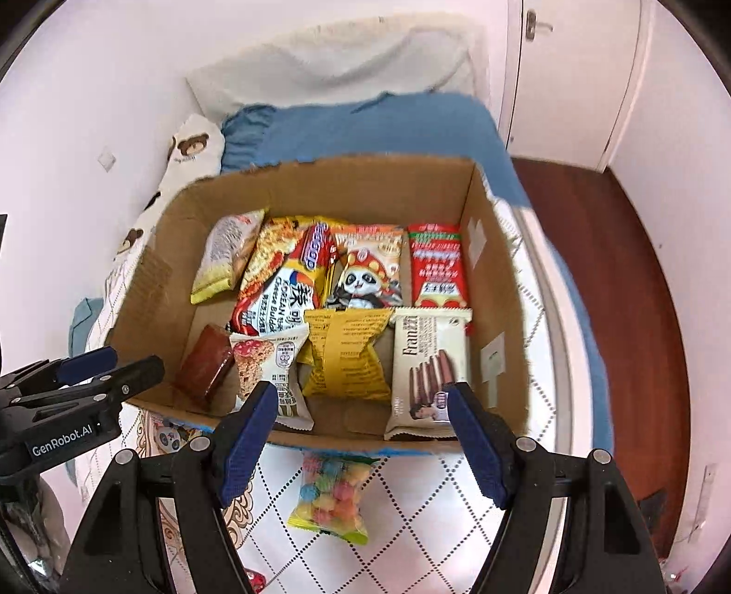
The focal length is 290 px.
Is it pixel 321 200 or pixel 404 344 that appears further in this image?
pixel 321 200

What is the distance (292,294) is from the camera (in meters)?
0.280

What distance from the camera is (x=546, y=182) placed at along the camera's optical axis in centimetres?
143.4

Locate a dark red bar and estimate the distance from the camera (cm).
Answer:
[204,362], 26.6 cm

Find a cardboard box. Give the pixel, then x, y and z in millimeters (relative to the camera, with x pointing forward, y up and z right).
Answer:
[146, 293], at (240, 7, -235)

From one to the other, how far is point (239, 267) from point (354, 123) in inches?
43.03

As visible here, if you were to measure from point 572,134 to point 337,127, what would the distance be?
5.024 ft

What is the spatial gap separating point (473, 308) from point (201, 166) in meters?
1.319

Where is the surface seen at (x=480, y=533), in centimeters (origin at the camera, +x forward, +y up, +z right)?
(18.2, -21.9, 10.9)

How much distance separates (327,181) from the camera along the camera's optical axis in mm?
286

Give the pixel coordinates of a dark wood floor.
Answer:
(619, 274)

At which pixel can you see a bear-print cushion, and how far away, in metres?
(192, 144), 1.053 metres

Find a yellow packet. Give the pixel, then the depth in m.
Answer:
(348, 353), 0.229 m

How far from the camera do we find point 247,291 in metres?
0.284

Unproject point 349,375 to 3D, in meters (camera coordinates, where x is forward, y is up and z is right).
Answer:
(0.228, -0.064, -0.013)

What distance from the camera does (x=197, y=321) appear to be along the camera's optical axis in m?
0.308

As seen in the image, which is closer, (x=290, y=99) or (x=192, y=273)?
(x=192, y=273)

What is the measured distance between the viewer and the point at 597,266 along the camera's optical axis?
1142 mm

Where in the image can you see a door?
(573, 74)

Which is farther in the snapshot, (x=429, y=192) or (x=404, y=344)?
(x=429, y=192)

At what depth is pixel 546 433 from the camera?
0.677ft

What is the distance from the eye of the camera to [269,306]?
27.7 centimetres

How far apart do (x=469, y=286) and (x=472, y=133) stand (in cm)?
100.1
